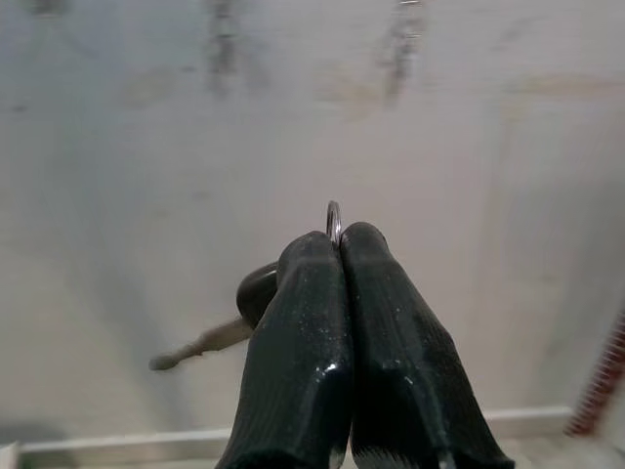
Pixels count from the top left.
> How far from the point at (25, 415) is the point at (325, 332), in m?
Around 1.071 m.
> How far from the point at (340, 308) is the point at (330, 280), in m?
Around 0.006 m.
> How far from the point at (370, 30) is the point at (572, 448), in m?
Around 1.008 m.
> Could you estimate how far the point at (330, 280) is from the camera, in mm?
Approximately 70 mm.
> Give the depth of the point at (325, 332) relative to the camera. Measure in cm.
It's about 6.0 cm away.
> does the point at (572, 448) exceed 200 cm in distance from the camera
No
